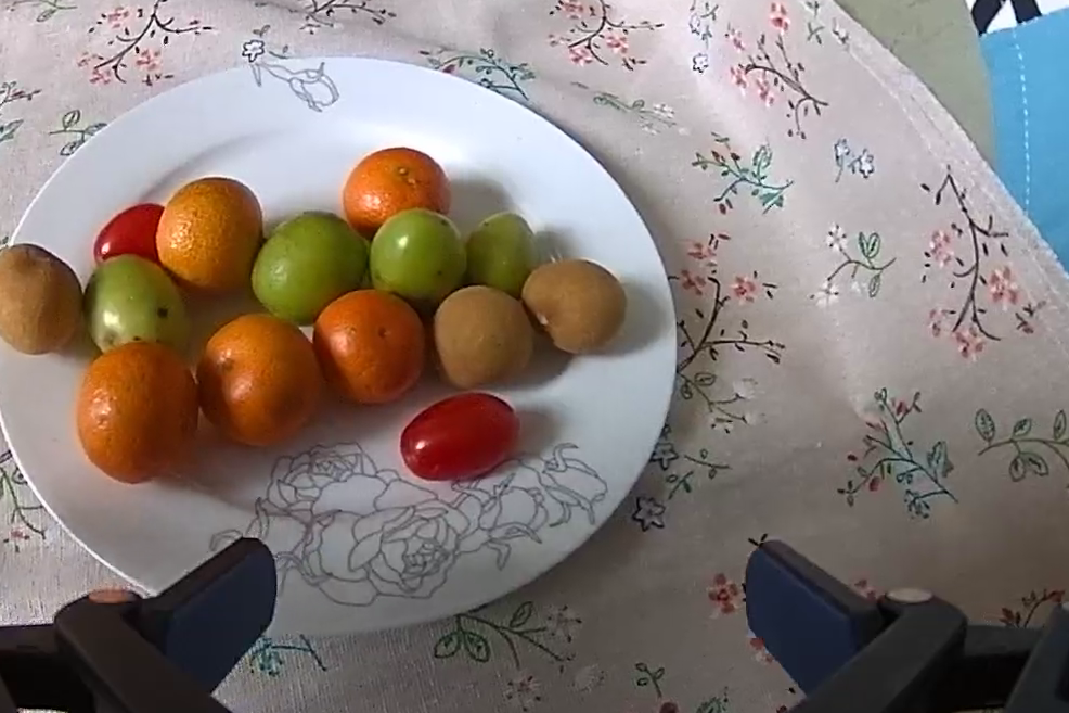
**Question:** Sweeping your eyes right to left across the picture, which one do you see second, the brown kiwi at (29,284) or the mandarin at (366,333)?
**Answer:** the brown kiwi

**Question:** Suppose the mandarin at (366,333) got nudged directly toward the brown kiwi. Would it move to the right or left in the image?
**Answer:** left

